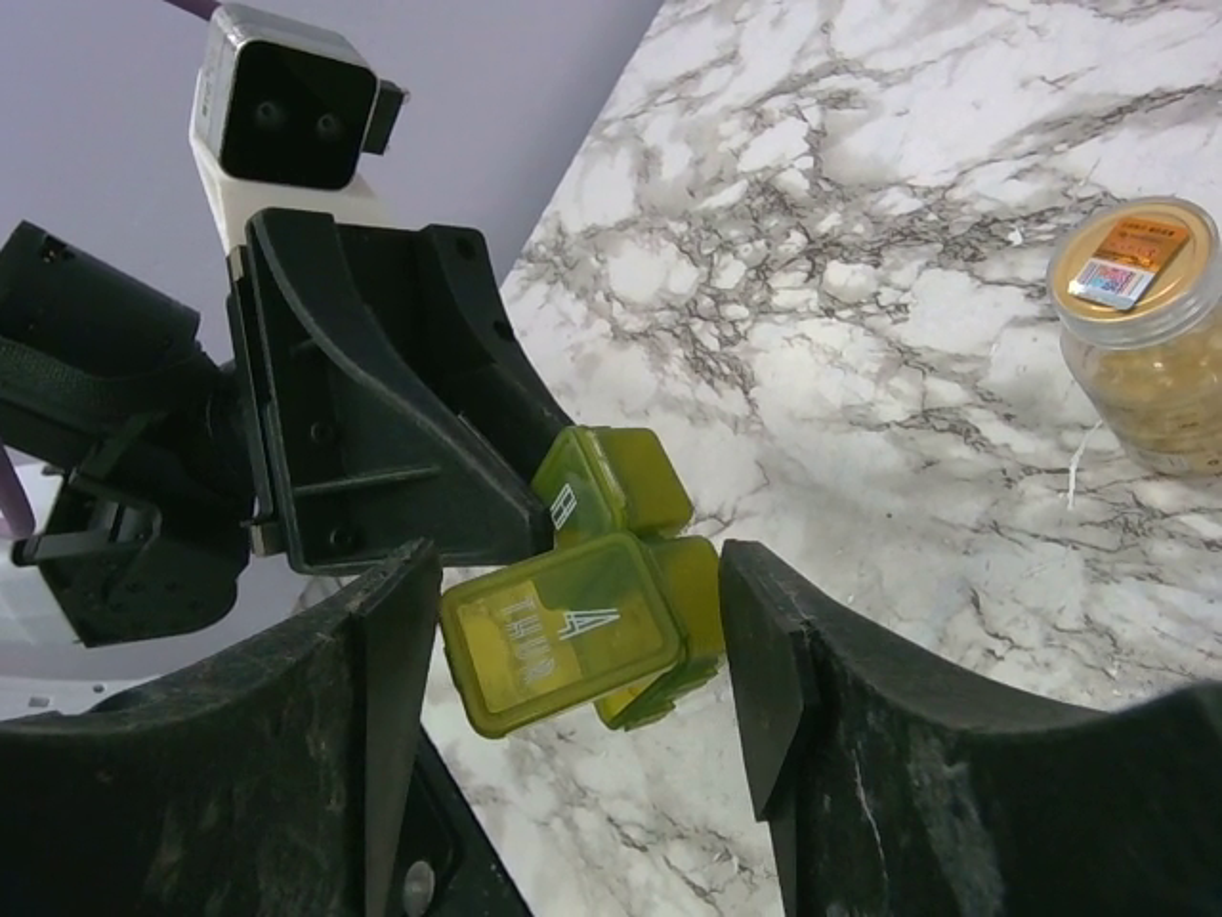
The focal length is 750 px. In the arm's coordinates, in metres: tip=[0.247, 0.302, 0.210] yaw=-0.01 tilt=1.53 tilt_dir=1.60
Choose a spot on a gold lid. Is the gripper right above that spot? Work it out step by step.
Gold lid: at (1190, 262)
Going straight down, the gripper lands at: (973, 748)
Gap right in the image ≈ 0.118 m
Gap up in the image ≈ 0.075 m
Image right, in the arm's axes = (cos(yaw), sin(yaw)) = (cos(-0.01), sin(-0.01)) = (1.000, -0.010)
Image up, in the arm's axes = (-sin(yaw), cos(yaw)) = (0.010, 1.000)
Move = gap right * image right + gap up * image up = 0.118 * (1.000, -0.010) + 0.075 * (0.010, 1.000) = (0.119, 0.074) m
New position = tip + move = (0.247, 0.302) + (0.119, 0.074) = (0.366, 0.376) m
Distance to move = sqrt(0.119^2 + 0.074^2) = 0.140 m
Lined up (within 0.02 m)? 0.140 >= 0.02, so no
